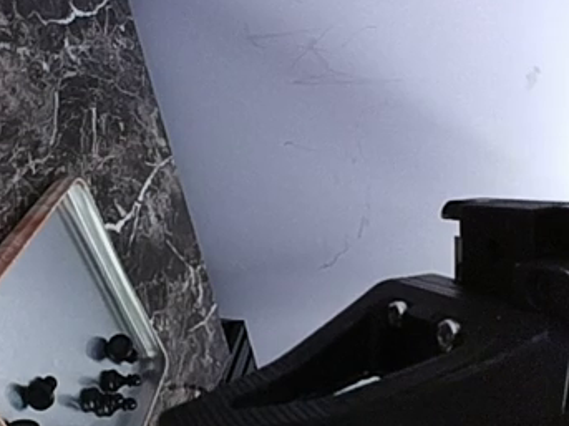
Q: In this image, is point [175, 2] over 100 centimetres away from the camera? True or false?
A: false
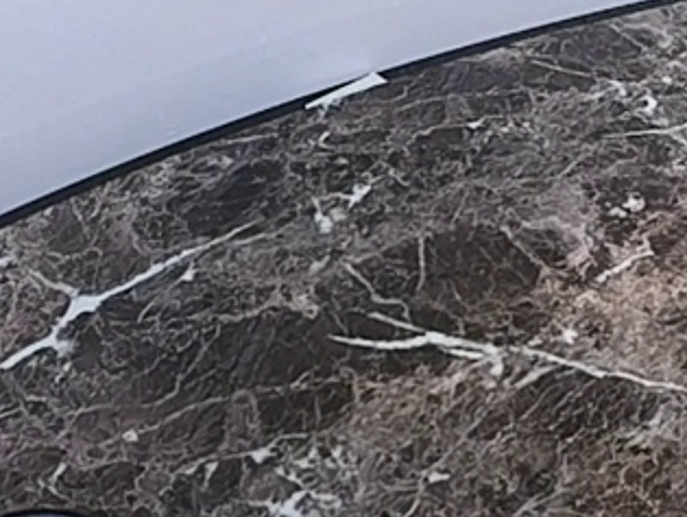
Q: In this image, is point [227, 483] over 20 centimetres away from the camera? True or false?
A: true
